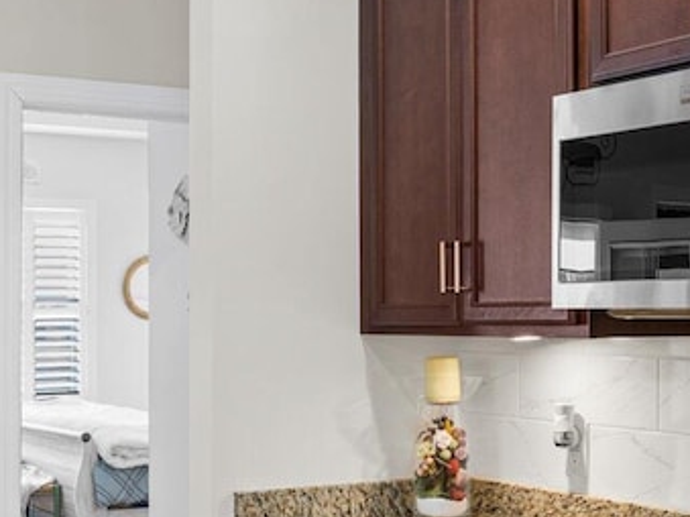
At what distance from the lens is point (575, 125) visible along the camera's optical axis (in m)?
2.55

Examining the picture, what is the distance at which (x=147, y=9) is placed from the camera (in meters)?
4.36

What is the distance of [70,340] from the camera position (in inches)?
395

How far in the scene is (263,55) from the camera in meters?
3.18

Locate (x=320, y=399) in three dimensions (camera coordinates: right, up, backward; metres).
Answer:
(-0.06, -0.34, -3.20)

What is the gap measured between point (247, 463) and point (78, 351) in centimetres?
718

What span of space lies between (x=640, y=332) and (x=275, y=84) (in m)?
1.07

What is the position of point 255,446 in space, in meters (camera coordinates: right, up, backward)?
(-0.21, -0.44, -3.11)

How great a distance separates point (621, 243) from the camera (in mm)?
2437

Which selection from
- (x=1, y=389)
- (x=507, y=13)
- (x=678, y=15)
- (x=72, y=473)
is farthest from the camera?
(x=72, y=473)

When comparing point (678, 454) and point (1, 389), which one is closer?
point (678, 454)

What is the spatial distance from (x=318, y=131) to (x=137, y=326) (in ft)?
23.8

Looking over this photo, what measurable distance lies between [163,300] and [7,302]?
129 centimetres

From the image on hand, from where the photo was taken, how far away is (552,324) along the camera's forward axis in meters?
2.72

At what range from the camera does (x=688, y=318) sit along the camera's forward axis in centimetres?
260

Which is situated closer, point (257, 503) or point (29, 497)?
point (257, 503)

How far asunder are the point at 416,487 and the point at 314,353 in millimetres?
400

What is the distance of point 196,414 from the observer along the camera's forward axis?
3.13 metres

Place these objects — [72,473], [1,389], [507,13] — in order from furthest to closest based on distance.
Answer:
1. [72,473]
2. [1,389]
3. [507,13]

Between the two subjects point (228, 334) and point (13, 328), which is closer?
point (228, 334)

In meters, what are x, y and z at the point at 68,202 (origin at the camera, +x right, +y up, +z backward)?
(-2.08, 0.42, -10.04)

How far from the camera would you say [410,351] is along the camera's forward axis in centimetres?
335

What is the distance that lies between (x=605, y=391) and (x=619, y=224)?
2.03 ft
